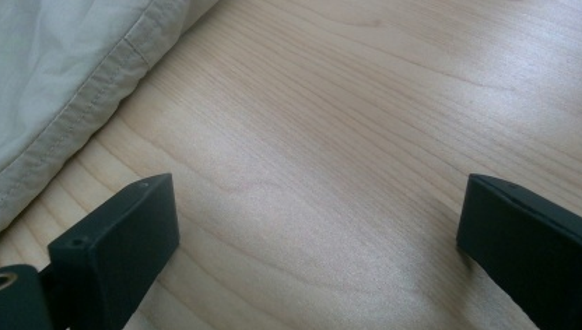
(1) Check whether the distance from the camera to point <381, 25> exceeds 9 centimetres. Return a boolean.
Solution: true
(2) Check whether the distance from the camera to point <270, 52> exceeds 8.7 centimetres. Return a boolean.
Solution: true
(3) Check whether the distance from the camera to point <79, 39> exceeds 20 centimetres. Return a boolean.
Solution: false
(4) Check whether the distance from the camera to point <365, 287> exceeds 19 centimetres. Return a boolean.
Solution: false
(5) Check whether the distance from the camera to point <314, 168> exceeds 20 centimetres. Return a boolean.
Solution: false
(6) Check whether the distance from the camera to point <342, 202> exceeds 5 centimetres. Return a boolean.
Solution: true
